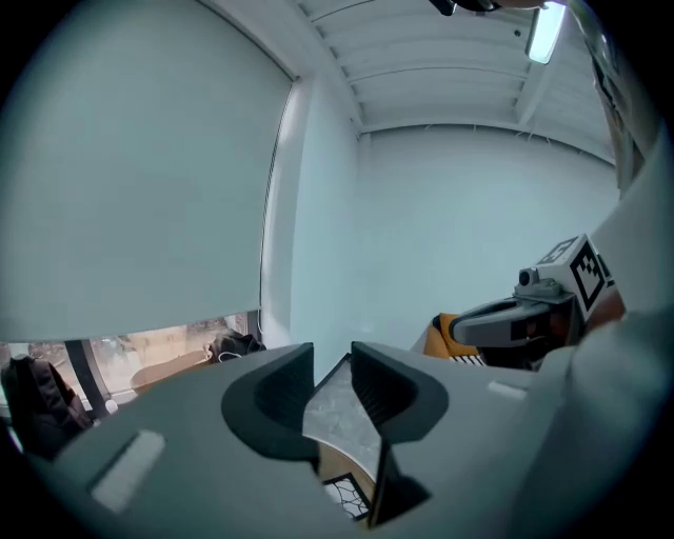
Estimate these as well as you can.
Tell me how far into the scene pixel x=457, y=284 sits, measured from the camera. [feet] Roughly is fine. Digits only.
Answer:
4
Find the depth of pixel x=369, y=165. [feet] Roughly is fine. Digits only.
Answer:
5
Camera-to-pixel x=226, y=239 range? [feet] Roughly is fine. Digits only.
Answer:
2
From the camera, how far is pixel x=274, y=208? [feet] Roughly is fine. Digits only.
Answer:
3
Figure out whether pixel x=334, y=307 or pixel x=392, y=240 is nearer the camera.
Answer:
pixel x=334, y=307
I'm wondering how far pixel x=457, y=284 is from pixel x=195, y=292. [feet] Roughly is fine. Digits only.
Answer:
6
Can you estimate how far pixel x=274, y=208 is from pixel x=369, y=165? [feet] Roughly is fine. Digits only.
Answer:
4
